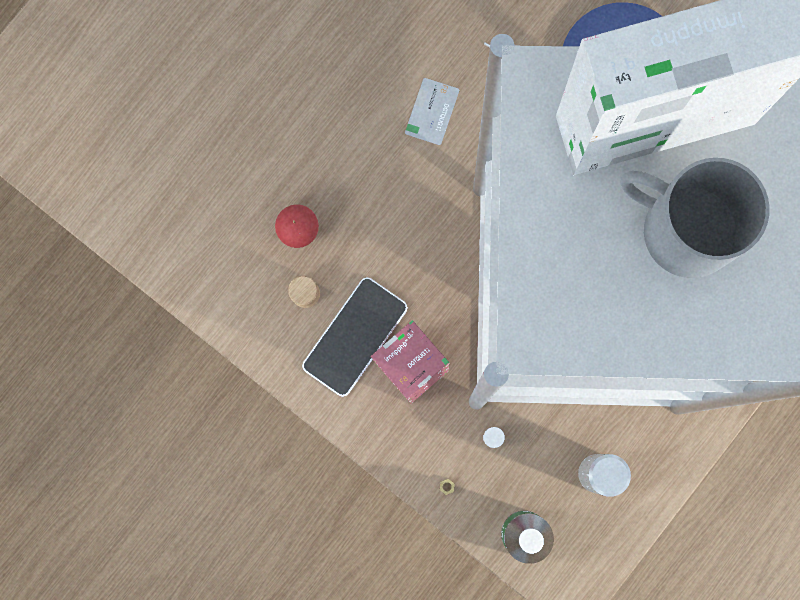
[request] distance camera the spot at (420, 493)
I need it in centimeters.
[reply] About 177 centimeters.
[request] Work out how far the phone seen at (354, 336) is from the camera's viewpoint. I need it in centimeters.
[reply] About 179 centimeters.
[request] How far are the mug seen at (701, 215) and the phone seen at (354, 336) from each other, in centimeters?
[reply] About 73 centimeters.
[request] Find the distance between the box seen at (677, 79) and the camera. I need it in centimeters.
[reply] About 94 centimeters.
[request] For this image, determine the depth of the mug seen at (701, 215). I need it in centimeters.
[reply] About 114 centimeters.
